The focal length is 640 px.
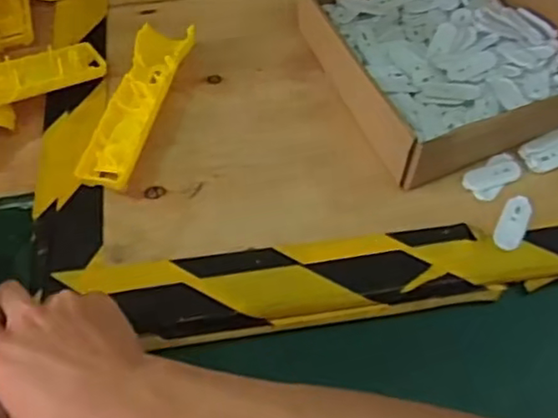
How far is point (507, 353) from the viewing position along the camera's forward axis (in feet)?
1.529

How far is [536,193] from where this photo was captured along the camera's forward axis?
50.9 cm

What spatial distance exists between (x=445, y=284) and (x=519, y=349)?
0.216 ft

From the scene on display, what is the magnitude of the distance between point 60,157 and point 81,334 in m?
0.181

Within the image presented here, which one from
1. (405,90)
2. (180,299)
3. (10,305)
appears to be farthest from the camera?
(405,90)

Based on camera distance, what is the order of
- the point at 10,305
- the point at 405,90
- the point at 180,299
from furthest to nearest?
the point at 405,90
the point at 180,299
the point at 10,305

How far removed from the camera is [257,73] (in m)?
0.572

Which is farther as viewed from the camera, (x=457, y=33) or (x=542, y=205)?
(x=457, y=33)

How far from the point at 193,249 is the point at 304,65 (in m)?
0.204

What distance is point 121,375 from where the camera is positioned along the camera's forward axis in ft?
1.200

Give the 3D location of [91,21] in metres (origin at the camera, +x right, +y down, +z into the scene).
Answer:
(-0.177, -0.178, 0.593)

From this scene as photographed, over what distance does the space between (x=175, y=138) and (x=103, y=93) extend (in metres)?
0.078

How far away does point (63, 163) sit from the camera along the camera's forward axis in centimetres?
50.7

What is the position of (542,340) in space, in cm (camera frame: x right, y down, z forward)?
(18.6, 9.1, 46.7)

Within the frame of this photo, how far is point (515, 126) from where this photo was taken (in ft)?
1.618

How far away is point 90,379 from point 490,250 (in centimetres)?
29.1

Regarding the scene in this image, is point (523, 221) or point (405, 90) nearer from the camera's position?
point (523, 221)

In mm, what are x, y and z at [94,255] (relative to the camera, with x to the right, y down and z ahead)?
(-133, 32, 479)

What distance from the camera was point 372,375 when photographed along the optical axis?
18.09 inches

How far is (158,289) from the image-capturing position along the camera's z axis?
471mm

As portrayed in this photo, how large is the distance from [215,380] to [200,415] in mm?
26

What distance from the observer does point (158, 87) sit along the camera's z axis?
528 mm

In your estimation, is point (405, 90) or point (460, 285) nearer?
point (460, 285)
